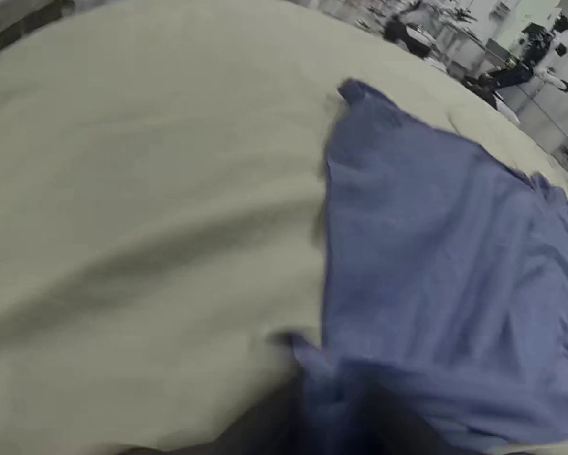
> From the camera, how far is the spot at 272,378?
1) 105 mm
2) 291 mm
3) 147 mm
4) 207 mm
1) 105 mm
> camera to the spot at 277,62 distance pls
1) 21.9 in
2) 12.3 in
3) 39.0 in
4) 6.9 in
2) 12.3 in
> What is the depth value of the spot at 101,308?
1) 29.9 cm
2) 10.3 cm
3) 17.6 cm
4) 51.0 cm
2) 10.3 cm
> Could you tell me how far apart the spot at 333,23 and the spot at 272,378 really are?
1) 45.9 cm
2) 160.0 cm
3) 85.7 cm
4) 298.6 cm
3) 85.7 cm
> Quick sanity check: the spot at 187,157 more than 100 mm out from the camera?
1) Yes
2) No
1) Yes
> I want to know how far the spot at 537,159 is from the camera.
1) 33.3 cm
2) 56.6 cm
2) 56.6 cm
